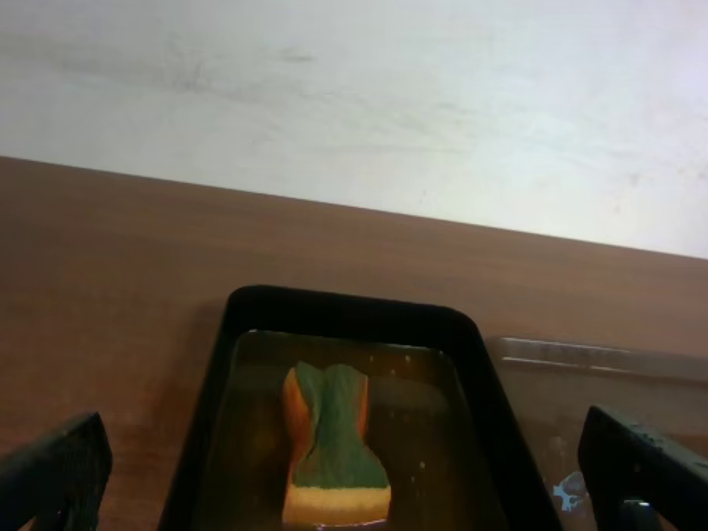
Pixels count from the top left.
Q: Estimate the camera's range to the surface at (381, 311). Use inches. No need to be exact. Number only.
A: 15
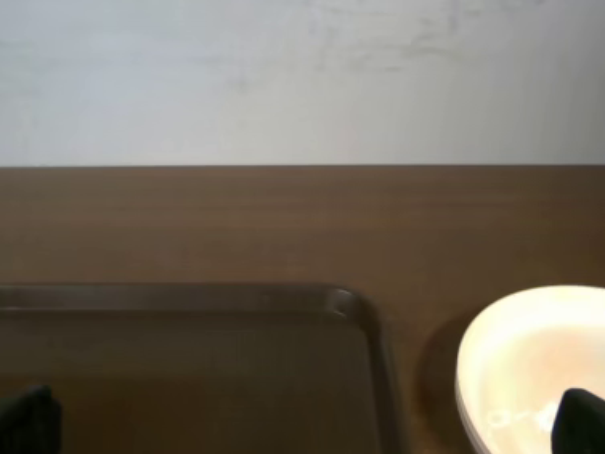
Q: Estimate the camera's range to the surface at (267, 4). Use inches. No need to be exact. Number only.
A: 21
